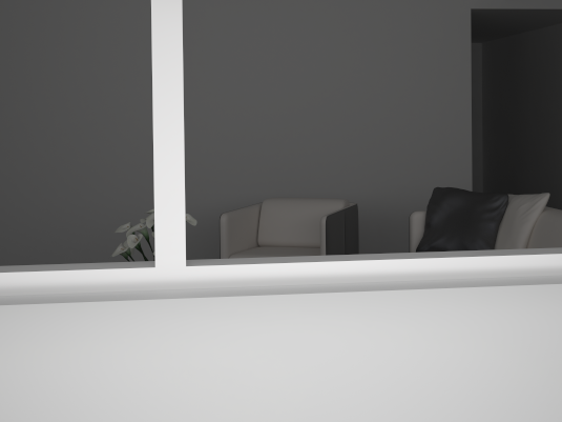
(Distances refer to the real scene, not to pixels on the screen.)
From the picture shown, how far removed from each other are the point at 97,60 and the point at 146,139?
0.80 metres

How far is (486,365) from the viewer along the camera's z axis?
9.55ft

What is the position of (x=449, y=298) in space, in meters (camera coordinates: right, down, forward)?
(0.52, 0.27, 2.88)

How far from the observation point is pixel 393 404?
2.89m

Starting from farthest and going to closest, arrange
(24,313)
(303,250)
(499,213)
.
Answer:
1. (303,250)
2. (499,213)
3. (24,313)

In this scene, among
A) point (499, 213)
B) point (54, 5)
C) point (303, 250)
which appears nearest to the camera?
point (499, 213)

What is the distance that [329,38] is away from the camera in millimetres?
8104

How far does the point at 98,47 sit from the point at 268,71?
148 cm

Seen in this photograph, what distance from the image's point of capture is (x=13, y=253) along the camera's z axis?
26.3 ft

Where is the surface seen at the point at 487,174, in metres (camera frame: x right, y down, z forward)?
(2.77, -0.49, 12.27)

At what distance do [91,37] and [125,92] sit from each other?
1.79 feet

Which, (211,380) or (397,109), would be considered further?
(397,109)

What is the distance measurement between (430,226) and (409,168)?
219cm

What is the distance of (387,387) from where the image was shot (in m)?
2.88

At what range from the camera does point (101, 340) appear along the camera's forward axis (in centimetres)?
278

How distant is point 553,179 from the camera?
10.1 meters

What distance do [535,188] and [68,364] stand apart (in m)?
8.61

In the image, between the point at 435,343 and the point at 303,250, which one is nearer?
the point at 435,343

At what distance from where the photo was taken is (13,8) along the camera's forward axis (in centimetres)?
782

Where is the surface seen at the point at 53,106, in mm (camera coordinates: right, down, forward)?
(-1947, -892, 7935)

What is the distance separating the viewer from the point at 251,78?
26.5ft

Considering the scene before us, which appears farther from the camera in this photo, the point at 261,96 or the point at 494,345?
the point at 261,96

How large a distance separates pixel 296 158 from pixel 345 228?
71.1 inches
